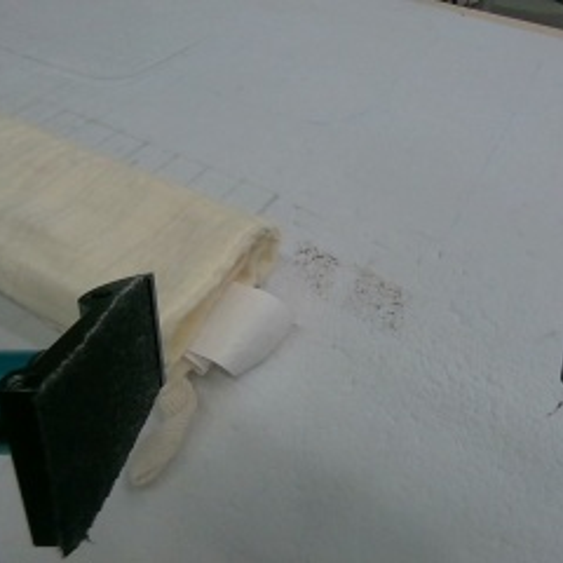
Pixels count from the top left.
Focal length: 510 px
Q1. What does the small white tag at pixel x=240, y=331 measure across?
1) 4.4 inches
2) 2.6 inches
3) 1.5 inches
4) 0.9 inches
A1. 4)

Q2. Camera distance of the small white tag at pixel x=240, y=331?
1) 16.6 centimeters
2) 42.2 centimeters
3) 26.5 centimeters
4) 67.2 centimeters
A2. 1)

